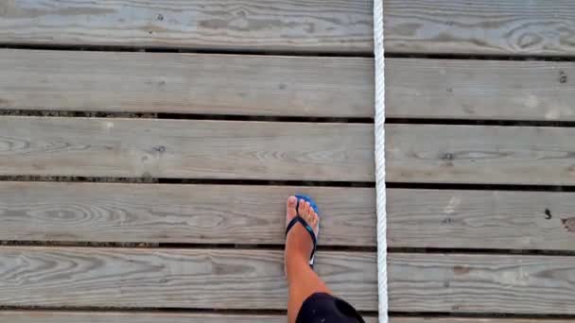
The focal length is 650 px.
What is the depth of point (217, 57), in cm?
204.3
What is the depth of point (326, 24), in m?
2.064
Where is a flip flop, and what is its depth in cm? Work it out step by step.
Pixel: (305, 224)
Edges: (301, 195), (312, 267)
Size in the image = sqrt((312 - 301)^2 + (267 - 195)^2) = 73 px
True size ≈ 22.5 cm
Depth = focal length * true size / size in the image = 650 * 22.5 / 73 = 200.3 cm
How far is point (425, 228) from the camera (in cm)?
204.0
